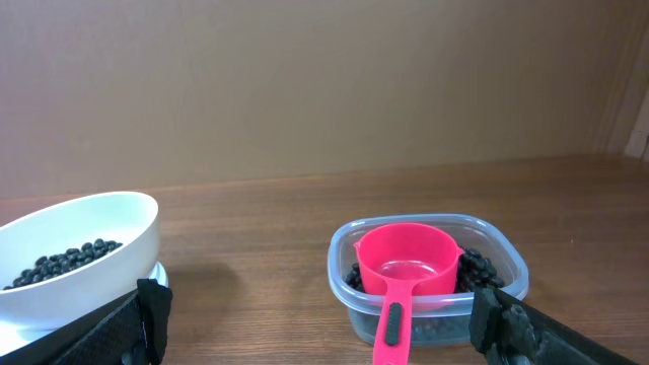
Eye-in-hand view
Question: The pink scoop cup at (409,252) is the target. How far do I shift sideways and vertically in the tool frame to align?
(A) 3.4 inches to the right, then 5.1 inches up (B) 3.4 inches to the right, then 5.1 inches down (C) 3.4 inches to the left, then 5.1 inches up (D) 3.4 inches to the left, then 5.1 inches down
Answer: B

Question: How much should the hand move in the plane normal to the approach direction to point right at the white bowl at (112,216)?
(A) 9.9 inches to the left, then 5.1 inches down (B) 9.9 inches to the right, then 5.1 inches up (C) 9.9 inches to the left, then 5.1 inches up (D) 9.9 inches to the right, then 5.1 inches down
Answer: A

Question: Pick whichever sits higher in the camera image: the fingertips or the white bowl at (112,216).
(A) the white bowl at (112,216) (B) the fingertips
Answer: A

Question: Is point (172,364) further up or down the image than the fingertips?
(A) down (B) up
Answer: A

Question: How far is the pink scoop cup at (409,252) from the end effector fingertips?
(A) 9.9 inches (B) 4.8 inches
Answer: A

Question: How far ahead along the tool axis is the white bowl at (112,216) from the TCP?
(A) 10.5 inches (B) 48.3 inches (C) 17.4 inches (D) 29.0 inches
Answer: A

